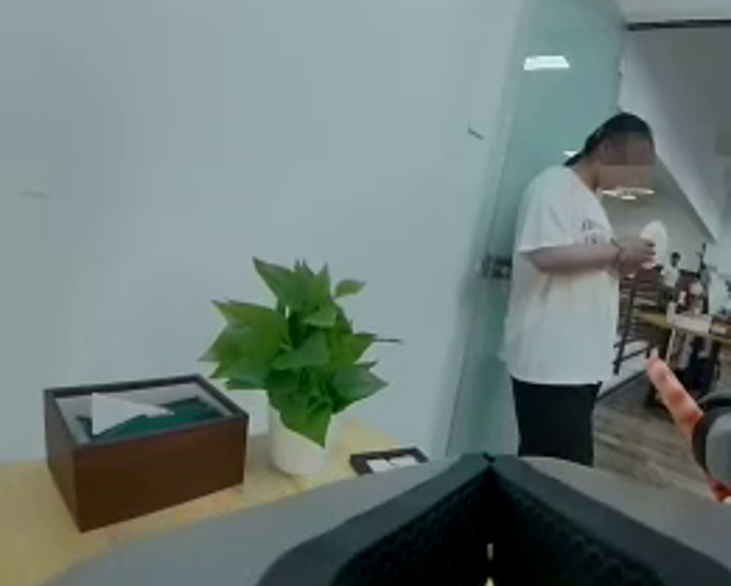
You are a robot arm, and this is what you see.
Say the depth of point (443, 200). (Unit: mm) About 1163 mm
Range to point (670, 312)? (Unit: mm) About 2822 mm
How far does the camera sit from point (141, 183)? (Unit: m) About 0.732 m
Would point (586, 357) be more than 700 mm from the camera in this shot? Yep
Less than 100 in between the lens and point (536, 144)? Yep
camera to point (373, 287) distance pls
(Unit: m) About 1.091 m
